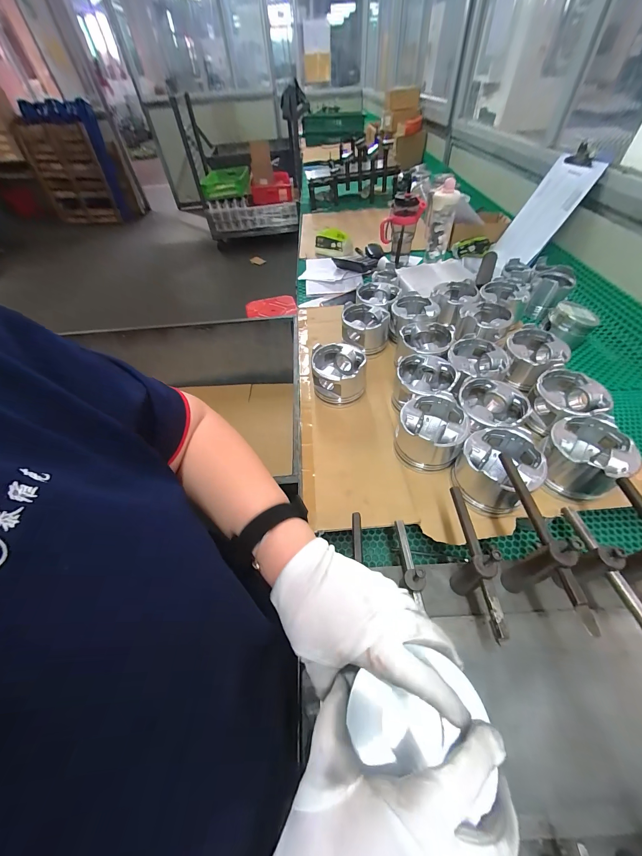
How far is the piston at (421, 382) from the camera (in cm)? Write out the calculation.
Edges: (394, 380), (458, 380)
Actual span ~ 11.7 cm
Span in pixels = 458 - 394 = 64 px
Focal length ~ 290 px
Distance = focal length * actual span / span in pixels = 290 * 11.7 / 64 = 53.0 cm
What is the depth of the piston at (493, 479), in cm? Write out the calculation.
Edges: (466, 501), (532, 440)
Actual span ~ 12.8 cm
Span in pixels = sqrt((532 - 466)**2 + (501 - 440)**2) = 90 px
Distance = focal length * actual span / span in pixels = 290 * 12.8 / 90 = 41.2 cm
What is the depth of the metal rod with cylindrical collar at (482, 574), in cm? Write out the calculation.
Edges: (453, 486), (500, 643)
Actual span ~ 18.1 cm
Span in pixels = sqrt((500 - 453)**2 + (643 - 486)**2) = 164 px
Distance = focal length * actual span / span in pixels = 290 * 18.1 / 164 = 32.0 cm
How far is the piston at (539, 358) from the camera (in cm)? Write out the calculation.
Edges: (508, 381), (561, 340)
Actual span ~ 12.6 cm
Span in pixels = sqrt((561 - 508)**2 + (381 - 340)**2) = 67 px
Distance = focal length * actual span / span in pixels = 290 * 12.6 / 67 = 54.5 cm
